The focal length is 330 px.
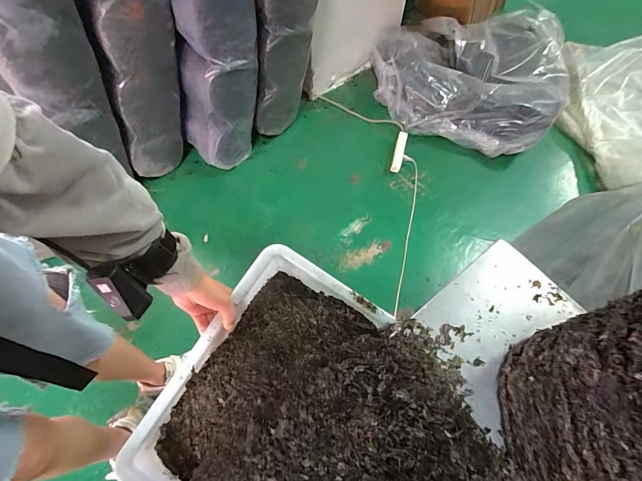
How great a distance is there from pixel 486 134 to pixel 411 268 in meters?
0.596

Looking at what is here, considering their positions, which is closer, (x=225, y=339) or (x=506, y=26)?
(x=225, y=339)

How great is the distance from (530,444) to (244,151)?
1.159m

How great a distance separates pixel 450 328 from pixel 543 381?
10.9 cm

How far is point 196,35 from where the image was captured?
2.895 feet

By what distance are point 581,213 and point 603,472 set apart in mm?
952

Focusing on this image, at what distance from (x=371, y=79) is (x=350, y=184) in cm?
52.0

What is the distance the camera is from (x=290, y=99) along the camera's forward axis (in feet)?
3.727

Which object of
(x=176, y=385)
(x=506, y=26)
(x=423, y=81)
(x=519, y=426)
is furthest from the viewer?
(x=506, y=26)

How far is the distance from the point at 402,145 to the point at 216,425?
43.28 inches

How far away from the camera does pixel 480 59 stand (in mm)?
1294

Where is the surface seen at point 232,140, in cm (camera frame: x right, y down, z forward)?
(-30.4, -34.4, 115.0)

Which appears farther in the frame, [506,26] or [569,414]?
[506,26]

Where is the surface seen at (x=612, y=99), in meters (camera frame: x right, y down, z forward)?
(1.291, -0.625, 1.475)

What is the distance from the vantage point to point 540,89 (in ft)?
3.908

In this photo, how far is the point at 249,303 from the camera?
0.512m

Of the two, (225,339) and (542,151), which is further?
(542,151)

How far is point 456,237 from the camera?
3.770 ft

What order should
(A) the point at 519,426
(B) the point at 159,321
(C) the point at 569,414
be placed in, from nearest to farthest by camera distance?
1. (C) the point at 569,414
2. (A) the point at 519,426
3. (B) the point at 159,321

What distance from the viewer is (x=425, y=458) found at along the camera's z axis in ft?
1.068

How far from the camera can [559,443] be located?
0.870 ft

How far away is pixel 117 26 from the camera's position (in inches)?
31.22

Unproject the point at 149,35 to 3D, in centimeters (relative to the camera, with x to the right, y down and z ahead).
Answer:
(-43.7, -52.4, 85.1)
